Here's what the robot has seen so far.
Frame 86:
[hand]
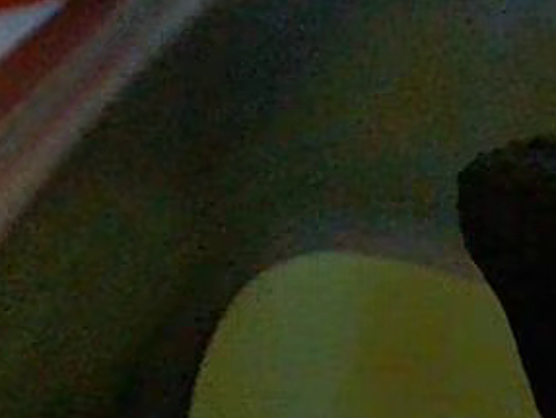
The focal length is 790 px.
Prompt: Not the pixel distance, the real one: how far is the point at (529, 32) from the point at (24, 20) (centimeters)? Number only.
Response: 19

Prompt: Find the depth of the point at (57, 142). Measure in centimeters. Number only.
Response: 18

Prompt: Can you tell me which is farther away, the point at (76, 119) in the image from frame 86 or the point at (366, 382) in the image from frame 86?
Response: point at (366, 382) in the image from frame 86

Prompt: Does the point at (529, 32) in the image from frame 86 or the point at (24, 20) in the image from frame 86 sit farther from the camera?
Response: point at (529, 32) in the image from frame 86

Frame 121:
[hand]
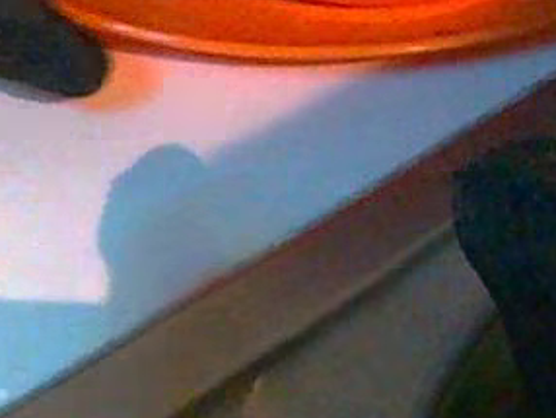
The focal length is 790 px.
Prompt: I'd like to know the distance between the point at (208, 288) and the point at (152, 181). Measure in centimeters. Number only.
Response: 3

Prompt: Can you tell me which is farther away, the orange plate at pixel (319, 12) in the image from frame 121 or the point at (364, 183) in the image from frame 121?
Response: orange plate at pixel (319, 12) in the image from frame 121

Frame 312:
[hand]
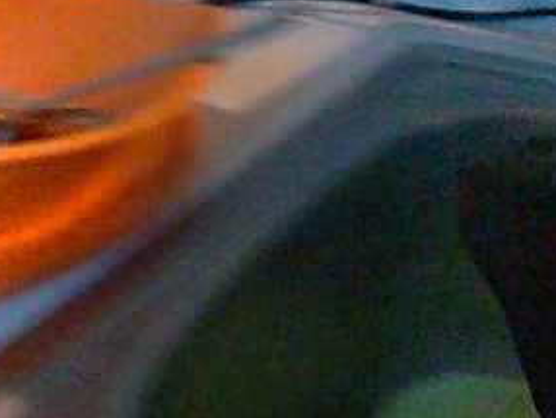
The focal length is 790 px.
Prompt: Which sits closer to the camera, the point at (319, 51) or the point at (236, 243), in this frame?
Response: point at (236, 243)

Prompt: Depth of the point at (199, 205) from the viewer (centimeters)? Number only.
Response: 30

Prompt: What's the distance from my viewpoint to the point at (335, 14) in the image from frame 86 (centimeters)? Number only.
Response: 29

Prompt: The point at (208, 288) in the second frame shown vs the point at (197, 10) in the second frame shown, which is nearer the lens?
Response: point at (208, 288) in the second frame shown

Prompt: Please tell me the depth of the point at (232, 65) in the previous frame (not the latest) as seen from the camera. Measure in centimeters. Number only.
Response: 20

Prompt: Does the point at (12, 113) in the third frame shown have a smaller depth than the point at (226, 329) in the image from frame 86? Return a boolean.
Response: True

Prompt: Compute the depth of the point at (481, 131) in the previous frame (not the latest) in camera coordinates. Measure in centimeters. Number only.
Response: 20

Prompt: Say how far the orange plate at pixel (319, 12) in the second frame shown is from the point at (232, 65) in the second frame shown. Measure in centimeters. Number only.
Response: 3

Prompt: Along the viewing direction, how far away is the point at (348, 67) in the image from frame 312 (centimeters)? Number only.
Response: 43

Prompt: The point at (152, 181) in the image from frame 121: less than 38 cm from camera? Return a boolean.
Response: True

